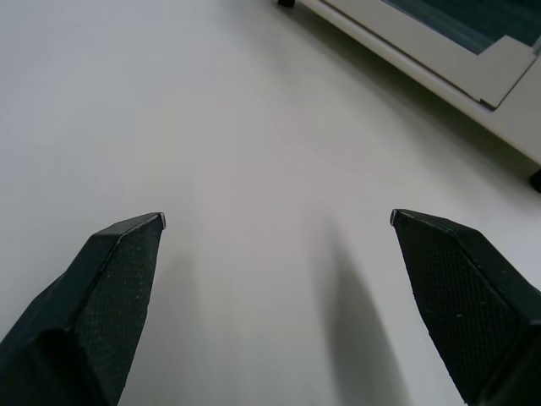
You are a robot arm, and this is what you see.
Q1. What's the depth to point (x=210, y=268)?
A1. 4.6 inches

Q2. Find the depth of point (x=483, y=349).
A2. 2.4 inches

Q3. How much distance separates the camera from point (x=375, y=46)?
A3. 8.1 inches

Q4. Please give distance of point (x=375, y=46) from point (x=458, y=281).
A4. 7.1 inches

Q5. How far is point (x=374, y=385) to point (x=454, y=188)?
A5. 4.5 inches

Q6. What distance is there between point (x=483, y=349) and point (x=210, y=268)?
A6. 3.2 inches

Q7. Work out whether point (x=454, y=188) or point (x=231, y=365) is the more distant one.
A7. Point (x=454, y=188)

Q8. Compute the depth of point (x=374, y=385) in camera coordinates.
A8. 3.9 inches

